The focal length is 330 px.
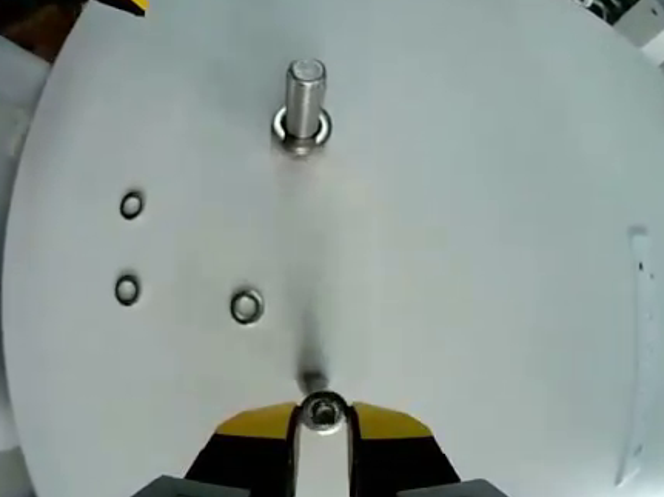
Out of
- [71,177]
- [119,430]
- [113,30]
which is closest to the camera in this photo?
[119,430]

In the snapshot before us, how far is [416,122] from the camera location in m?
0.21

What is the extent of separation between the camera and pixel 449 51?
23.6 centimetres

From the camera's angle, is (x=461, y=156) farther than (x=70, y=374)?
Yes

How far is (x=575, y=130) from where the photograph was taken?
0.25 metres

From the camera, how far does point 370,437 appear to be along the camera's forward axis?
3.24 inches

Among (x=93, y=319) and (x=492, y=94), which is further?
(x=492, y=94)

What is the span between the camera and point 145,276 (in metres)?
0.17

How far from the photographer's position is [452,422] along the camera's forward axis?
0.18 meters

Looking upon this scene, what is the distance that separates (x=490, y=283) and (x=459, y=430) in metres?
0.10

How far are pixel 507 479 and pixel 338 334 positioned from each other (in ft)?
0.59

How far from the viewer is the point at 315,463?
0.16 meters

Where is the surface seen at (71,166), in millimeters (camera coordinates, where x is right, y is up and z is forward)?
(-184, 62, 174)

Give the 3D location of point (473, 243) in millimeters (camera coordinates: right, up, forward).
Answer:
(93, 4, 201)

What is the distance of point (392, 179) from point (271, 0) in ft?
0.65

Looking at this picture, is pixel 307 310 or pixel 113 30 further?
pixel 113 30

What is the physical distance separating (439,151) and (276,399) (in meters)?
0.19

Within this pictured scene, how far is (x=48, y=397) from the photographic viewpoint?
0.14 m

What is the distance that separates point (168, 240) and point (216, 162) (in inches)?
2.21

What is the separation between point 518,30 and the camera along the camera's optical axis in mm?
267

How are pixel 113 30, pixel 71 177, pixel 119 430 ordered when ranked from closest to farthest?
pixel 119 430, pixel 71 177, pixel 113 30

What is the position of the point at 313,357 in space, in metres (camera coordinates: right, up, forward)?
(-0.010, -0.060, 0.173)

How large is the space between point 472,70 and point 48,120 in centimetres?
36.0
